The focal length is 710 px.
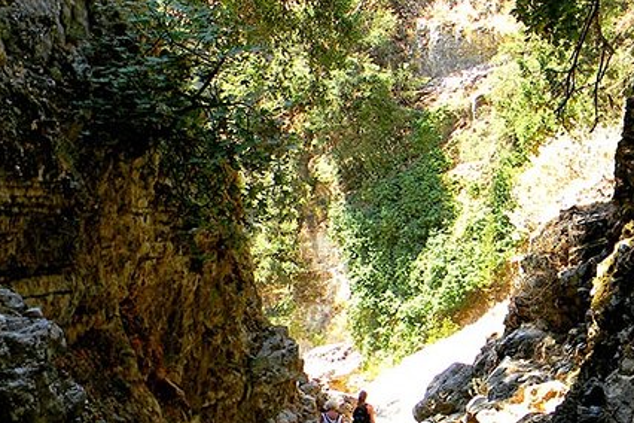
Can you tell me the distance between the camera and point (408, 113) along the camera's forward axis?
83.8 ft

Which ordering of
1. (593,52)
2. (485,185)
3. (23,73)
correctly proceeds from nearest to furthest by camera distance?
1. (23,73)
2. (593,52)
3. (485,185)

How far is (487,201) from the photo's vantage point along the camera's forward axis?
20906 mm

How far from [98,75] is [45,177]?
139 cm

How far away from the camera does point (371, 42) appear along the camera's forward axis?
26.6m

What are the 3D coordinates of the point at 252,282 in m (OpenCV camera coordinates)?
(-1.18, 1.30, 13.22)

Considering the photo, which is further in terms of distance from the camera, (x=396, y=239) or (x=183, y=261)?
(x=396, y=239)

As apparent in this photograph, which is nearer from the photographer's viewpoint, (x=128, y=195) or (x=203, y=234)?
(x=128, y=195)

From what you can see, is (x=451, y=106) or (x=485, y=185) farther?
(x=451, y=106)

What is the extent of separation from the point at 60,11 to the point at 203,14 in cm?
150

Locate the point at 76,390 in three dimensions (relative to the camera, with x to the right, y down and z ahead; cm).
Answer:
(-169, 127, 518)

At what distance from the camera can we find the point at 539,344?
12317mm

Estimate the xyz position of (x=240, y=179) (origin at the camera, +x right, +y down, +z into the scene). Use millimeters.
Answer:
(-1226, -515, 11680)

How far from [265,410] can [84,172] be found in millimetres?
6415

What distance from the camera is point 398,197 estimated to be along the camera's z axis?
80.5 ft

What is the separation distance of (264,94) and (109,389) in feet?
18.8

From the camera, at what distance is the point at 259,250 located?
22271 mm

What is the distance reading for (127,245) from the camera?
26.9 ft

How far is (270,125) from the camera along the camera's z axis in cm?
859

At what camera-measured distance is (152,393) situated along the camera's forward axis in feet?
28.0

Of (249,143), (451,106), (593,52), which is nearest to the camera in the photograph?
(249,143)

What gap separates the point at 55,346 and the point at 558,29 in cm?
876

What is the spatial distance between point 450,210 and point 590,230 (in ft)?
35.6
